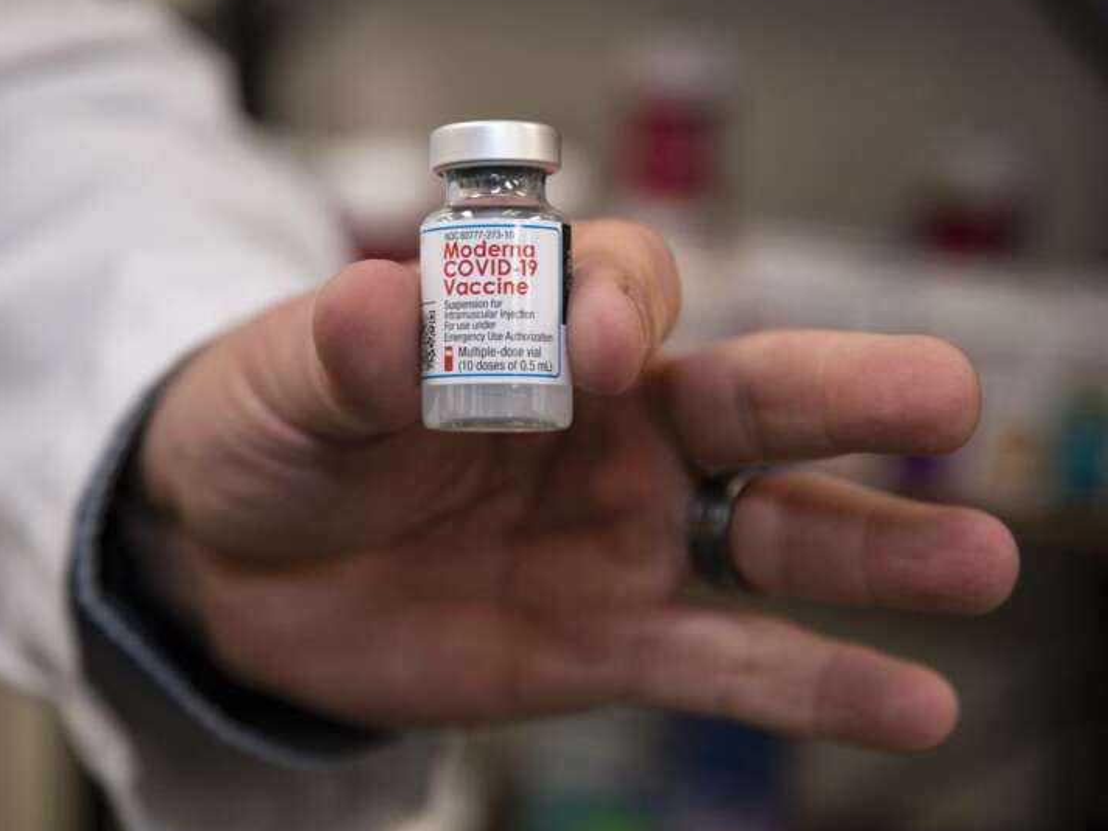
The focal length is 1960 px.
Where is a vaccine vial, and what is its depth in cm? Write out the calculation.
Location: (494, 283)
Edge pixels: (494, 121), (494, 429)
Size in the image = 429 - 121 = 308 px
Real size ~ 5.0 cm
Depth = focal length * real size / size in the image = 1960 * 5.0 / 308 = 31.8 cm
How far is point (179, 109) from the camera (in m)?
0.520
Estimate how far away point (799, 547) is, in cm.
35.8
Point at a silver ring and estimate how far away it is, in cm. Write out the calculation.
Location: (717, 528)
Edge pixels: (712, 583), (720, 476)
Size in the image = sqrt((720 - 712)**2 + (583 - 476)**2) = 107 px
Real size ~ 2.0 cm
Depth = focal length * real size / size in the image = 1960 * 2.0 / 107 = 36.6 cm
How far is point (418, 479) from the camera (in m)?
0.365
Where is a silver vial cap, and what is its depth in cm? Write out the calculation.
Location: (496, 145)
Edge pixels: (431, 145), (560, 145)
Size in the image = 560 - 431 = 129 px
Real size ~ 2.1 cm
Depth = focal length * real size / size in the image = 1960 * 2.1 / 129 = 31.9 cm
